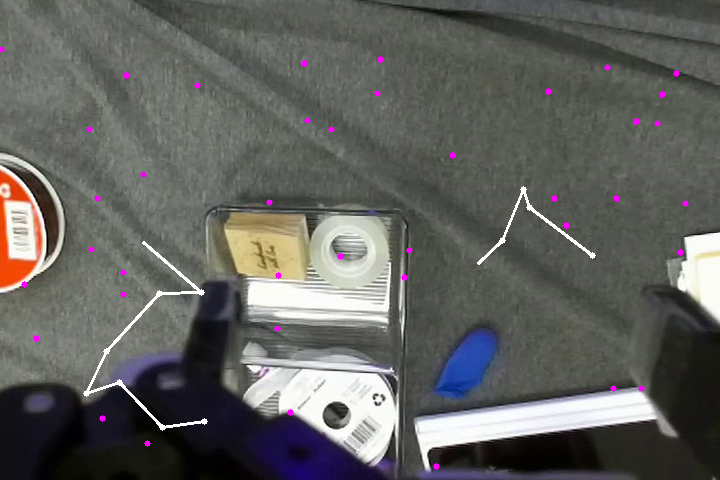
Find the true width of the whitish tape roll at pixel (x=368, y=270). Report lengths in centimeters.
Around 5.3 cm.
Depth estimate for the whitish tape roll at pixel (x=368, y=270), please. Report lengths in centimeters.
Around 50.6 cm.
